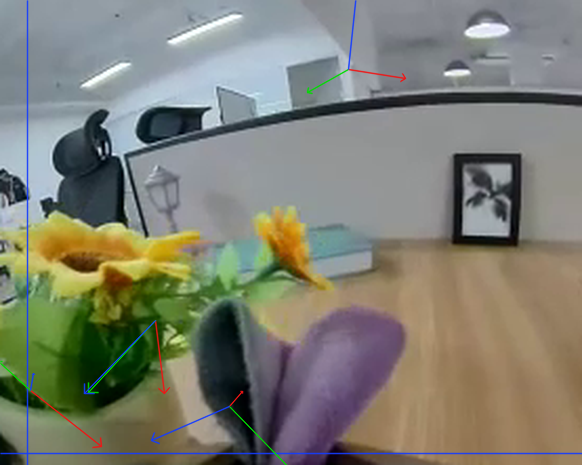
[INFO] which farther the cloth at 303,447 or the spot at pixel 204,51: The spot at pixel 204,51.
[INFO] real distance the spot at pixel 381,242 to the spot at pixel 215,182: 0.365 meters.
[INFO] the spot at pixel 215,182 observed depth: 0.672 meters.
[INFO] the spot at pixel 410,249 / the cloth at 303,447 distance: 0.482 meters.
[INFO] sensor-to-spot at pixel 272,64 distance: 4.756 meters.
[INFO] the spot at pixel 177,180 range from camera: 0.618 meters.
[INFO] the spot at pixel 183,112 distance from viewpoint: 1.173 meters.
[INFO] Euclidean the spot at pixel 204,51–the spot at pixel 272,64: 1.171 meters.
